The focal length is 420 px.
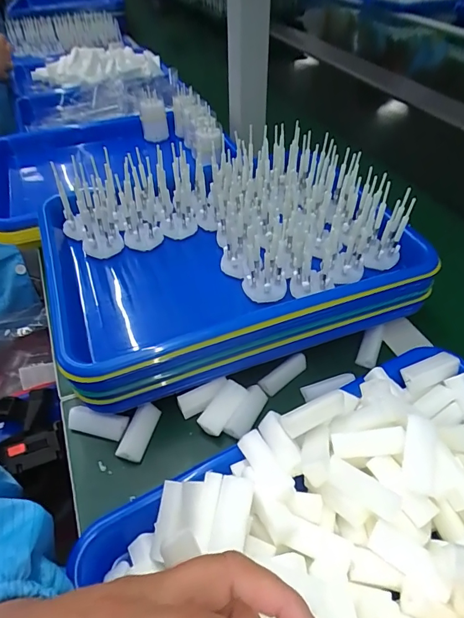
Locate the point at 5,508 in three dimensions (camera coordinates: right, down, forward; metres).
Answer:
(-0.125, 0.110, 0.230)

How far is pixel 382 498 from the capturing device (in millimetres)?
240

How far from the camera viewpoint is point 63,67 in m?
0.89

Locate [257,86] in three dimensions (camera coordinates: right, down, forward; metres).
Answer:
(0.035, -0.303, 0.564)

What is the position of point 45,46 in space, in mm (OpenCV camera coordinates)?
(-473, -666, 1053)

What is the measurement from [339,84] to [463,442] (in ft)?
3.96

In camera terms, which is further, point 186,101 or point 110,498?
point 186,101

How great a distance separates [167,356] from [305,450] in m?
0.12

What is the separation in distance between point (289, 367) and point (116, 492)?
17.1 centimetres

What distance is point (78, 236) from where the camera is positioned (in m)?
0.42

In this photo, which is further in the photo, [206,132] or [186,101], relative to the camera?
[186,101]

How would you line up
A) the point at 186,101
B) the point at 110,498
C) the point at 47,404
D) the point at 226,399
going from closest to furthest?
the point at 110,498 < the point at 226,399 < the point at 186,101 < the point at 47,404

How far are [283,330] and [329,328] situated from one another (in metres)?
0.05

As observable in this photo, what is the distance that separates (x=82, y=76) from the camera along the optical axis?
79.8cm

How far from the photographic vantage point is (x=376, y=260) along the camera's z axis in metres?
0.39

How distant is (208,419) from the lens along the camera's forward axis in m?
0.33

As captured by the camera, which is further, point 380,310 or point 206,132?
point 206,132

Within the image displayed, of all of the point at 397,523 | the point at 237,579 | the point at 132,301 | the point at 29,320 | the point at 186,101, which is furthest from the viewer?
the point at 29,320

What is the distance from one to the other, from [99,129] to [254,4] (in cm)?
28.3

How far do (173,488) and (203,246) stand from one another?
0.24m

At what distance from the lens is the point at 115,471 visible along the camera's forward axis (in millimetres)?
319

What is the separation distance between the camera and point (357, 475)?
9.72 inches

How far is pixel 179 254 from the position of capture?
0.41 metres
